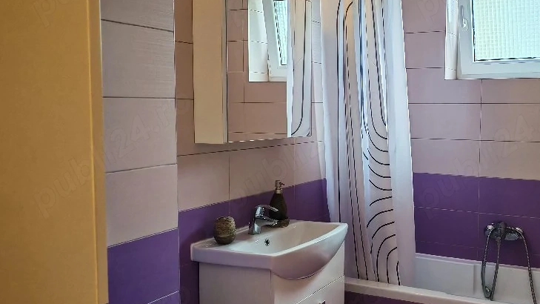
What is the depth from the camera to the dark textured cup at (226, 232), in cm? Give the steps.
Opposite edges: (224, 216), (224, 245)
True span across the line of sight ≈ 11.0 cm
Apparent span = 245 − 216 = 29 px
Focal length ≈ 580 px
Depth = focal length × true span ÷ apparent span = 580 × 11.0 ÷ 29 = 220.0 cm
